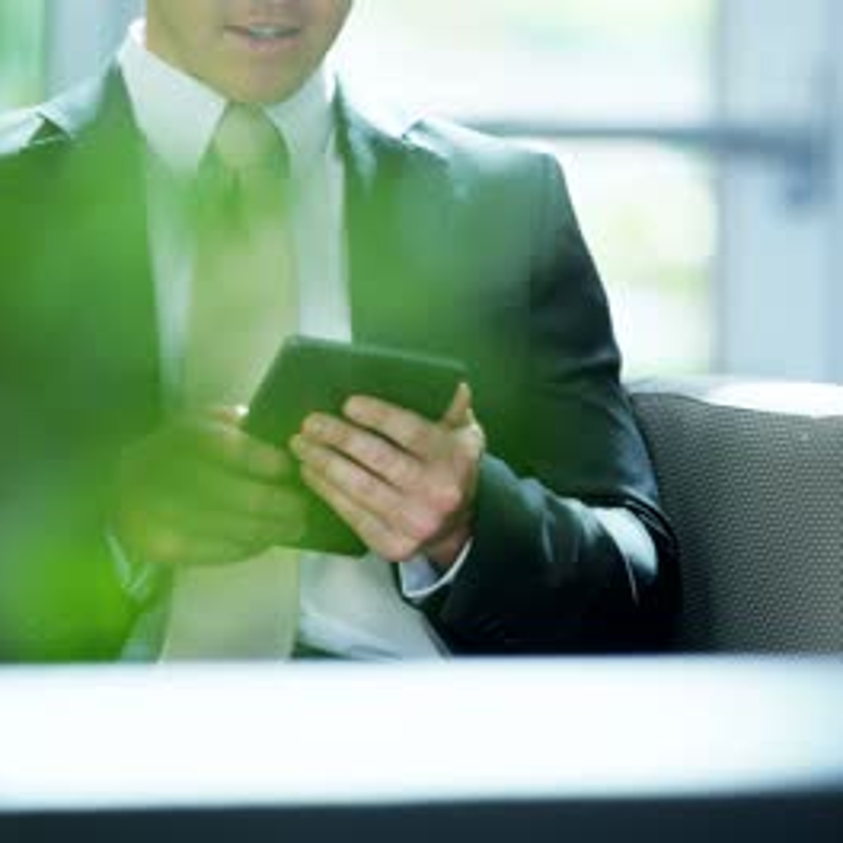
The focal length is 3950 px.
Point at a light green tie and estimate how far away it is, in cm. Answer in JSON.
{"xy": [234, 368], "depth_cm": 269.0}
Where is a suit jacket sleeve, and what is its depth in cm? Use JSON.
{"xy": [560, 477], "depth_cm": 287.6}
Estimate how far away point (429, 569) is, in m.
2.707
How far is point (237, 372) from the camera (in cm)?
268.2
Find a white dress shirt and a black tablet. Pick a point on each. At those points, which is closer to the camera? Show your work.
White dress shirt: pixel (324, 311), depth ~ 282.1 cm
Black tablet: pixel (330, 391), depth ~ 254.9 cm
Compare the depths: 254.9 < 282.1
Closer to the camera: black tablet
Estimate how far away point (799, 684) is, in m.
1.213
